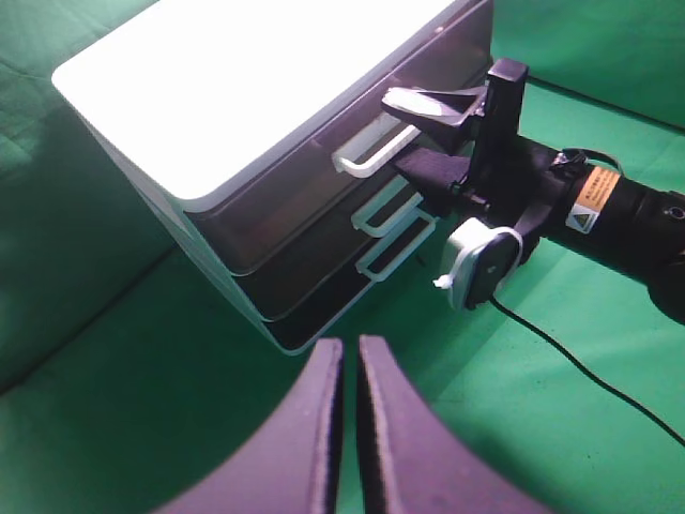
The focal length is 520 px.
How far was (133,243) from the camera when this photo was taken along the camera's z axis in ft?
2.160

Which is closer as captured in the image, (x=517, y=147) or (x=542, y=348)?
(x=517, y=147)

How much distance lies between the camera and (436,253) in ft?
2.152

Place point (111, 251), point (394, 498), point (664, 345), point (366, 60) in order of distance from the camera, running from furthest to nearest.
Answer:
point (111, 251) > point (664, 345) > point (366, 60) > point (394, 498)

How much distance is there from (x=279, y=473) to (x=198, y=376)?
58.4 centimetres

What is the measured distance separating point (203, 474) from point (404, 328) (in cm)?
26.4

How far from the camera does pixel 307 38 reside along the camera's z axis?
45.2cm

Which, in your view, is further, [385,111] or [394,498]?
[385,111]

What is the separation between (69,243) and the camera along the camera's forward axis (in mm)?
595

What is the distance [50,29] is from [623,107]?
685mm

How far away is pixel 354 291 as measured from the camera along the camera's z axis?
622 millimetres

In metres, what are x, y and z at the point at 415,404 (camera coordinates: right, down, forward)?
(0.012, 0.028, 0.089)

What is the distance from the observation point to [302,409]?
8.6 cm

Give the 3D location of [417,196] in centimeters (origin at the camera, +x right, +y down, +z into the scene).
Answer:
(7.2, -4.1, 50.4)

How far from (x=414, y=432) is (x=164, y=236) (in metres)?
0.656

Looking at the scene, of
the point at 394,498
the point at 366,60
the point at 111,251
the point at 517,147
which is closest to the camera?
the point at 394,498

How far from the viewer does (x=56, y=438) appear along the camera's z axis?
23.58 inches

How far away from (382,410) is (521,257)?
0.285 metres

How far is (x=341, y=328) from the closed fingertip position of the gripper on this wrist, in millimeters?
505

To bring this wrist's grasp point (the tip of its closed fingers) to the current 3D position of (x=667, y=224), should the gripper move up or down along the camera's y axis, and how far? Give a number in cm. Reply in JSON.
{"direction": "up", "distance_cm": 4.1}

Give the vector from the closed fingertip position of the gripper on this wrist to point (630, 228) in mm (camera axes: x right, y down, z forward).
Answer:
(180, -39, 216)

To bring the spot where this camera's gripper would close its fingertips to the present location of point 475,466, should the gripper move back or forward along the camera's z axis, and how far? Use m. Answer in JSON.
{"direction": "back", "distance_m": 0.049}

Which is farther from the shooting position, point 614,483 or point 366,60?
point 614,483

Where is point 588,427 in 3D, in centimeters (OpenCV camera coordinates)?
(23.9, 18.3, 51.7)

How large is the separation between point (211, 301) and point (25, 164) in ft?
0.845

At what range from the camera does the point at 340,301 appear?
61.1 centimetres

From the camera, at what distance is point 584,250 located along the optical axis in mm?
363
